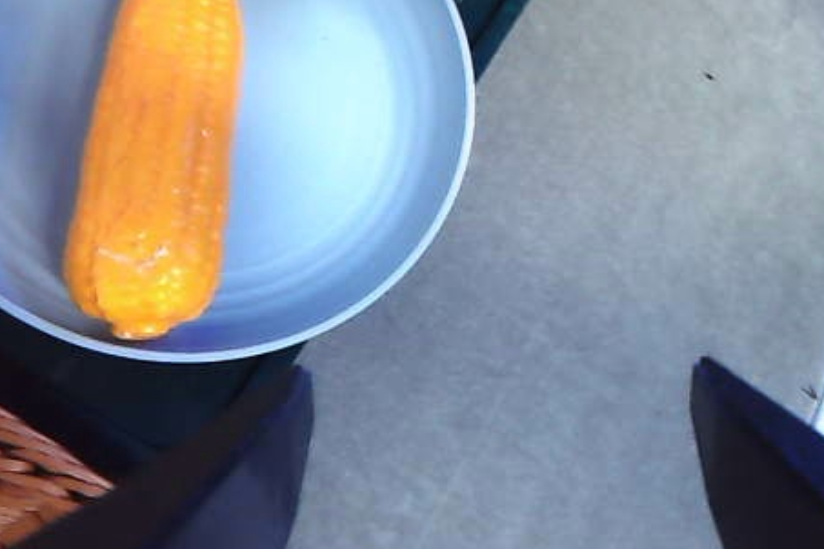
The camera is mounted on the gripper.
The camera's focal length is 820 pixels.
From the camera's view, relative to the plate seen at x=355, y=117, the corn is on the left.
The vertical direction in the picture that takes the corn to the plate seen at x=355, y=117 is up.
